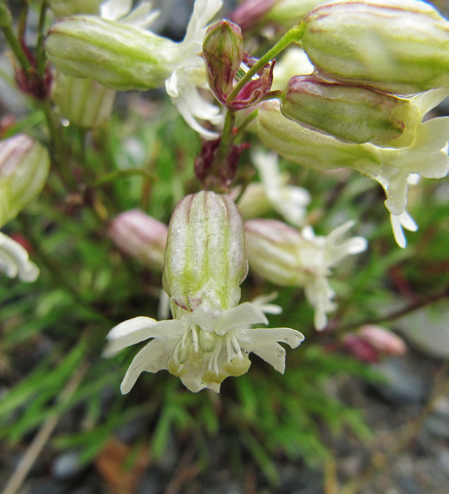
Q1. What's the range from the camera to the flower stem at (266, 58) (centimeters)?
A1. I'd say 4.5 cm.

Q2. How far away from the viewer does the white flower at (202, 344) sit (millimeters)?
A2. Its depth is about 50 mm.

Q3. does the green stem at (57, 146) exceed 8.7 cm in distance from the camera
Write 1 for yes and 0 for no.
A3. 0

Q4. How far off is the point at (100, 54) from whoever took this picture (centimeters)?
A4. I'd say 5.3 cm.

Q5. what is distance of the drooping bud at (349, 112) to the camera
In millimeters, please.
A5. Somewhere near 46 mm.

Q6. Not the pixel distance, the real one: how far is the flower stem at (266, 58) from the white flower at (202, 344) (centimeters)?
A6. Somewhere around 2.1 cm.

